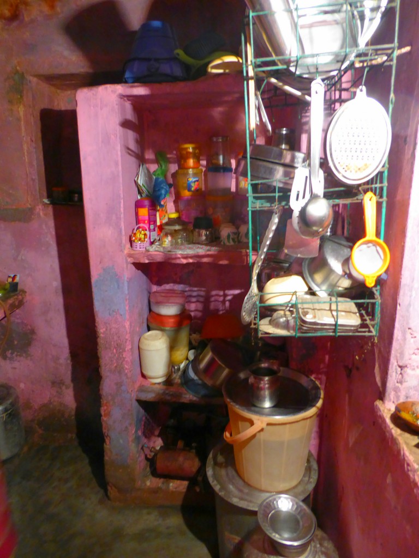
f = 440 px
**Question:** Note to self: check how much farther the cooking pot lid @ (243, 490) is from the camera than the white plastic strainer @ (358, 139).
**Answer:** roughly 34.9 centimeters

**Question:** So how far away from us is the orange handled strainer @ (370, 247) in this picture?
**Answer:** roughly 89.1 centimeters

**Question:** From where the camera is, is the spot at pixel (80, 5) the more distant one compared to the cream plastic bucket @ (272, 430)?
**Answer:** yes

**Question:** How far do you reckon the orange handled strainer @ (370, 247) is from the white plastic strainer @ (358, 139)?
**Answer:** roughly 21.1 centimeters

**Question:** Is the distance from the camera to the spot at pixel (366, 134) smaller than the distance from the camera to the spot at pixel (171, 324)?
**Answer:** yes

**Question:** What's the depth of the spot at pixel (417, 180) in this frame?
**Answer:** roughly 84.5 centimeters

